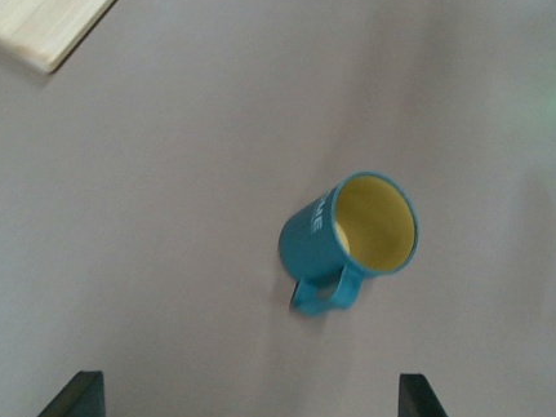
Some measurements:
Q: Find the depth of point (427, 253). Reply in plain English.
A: 52.3 cm from the camera.
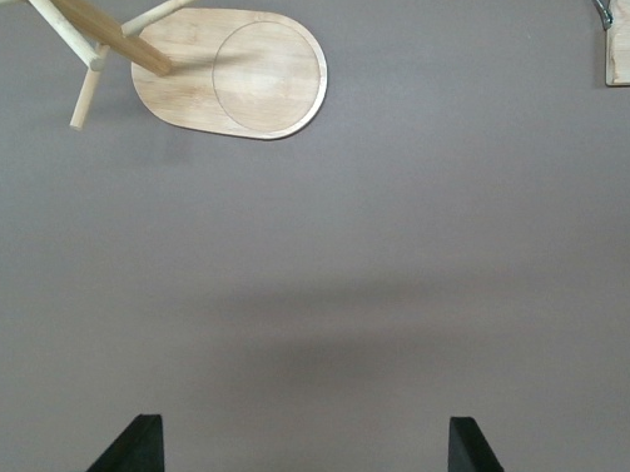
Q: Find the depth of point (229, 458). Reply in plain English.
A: 61.1 cm from the camera.
